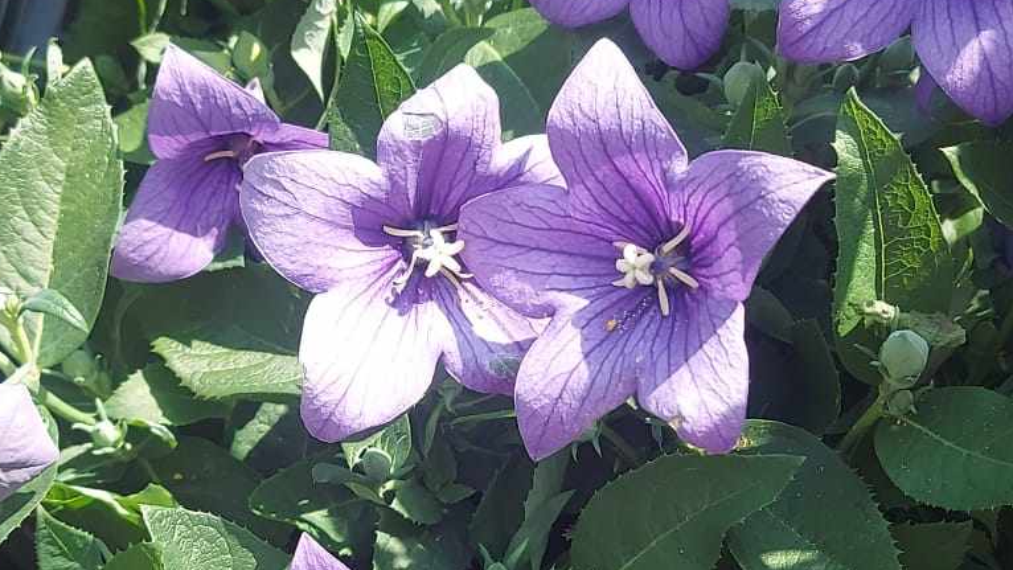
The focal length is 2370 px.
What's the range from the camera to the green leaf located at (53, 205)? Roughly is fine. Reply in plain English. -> The camera sees the green leaf located at (53, 205) at a depth of 16 inches.
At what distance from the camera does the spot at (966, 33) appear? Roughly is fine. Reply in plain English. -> The camera sees the spot at (966, 33) at a depth of 13 inches.
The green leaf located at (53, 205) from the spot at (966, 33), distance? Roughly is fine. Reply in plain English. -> The distance from the green leaf located at (53, 205) to the spot at (966, 33) is 6 inches.
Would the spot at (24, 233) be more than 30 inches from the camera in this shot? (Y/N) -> N
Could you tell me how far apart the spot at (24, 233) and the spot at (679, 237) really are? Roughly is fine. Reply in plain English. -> The Euclidean distance from the spot at (24, 233) to the spot at (679, 237) measures 5 inches.
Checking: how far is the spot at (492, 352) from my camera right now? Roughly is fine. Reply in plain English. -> In camera coordinates, the spot at (492, 352) has a depth of 14 inches.
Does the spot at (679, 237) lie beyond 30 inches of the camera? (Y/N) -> N
